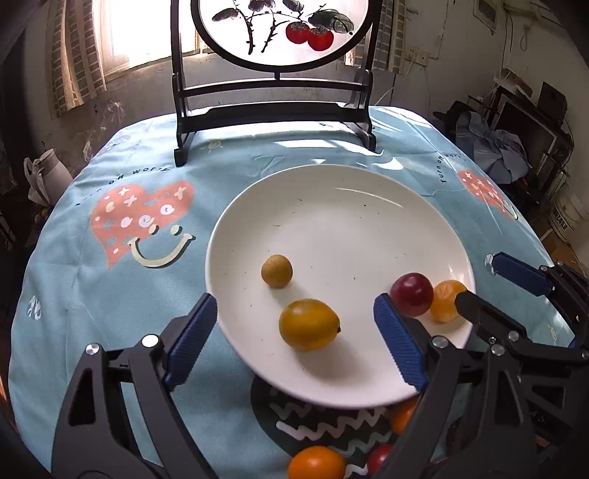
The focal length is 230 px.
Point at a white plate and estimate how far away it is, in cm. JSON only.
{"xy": [350, 230], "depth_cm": 24.0}
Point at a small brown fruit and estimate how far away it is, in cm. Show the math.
Location: (277, 270)
Edge pixels: (266, 260), (288, 282)
Span in the image = √((288 − 266)² + (282 − 260)²) = 31 px
Actual span ≈ 2.6 cm
Distance = focal length × actual span / span in the image = 230 × 2.6 / 31 = 19.3 cm
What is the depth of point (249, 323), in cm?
15.7
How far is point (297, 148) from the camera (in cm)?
35.2
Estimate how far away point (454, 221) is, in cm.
25.9
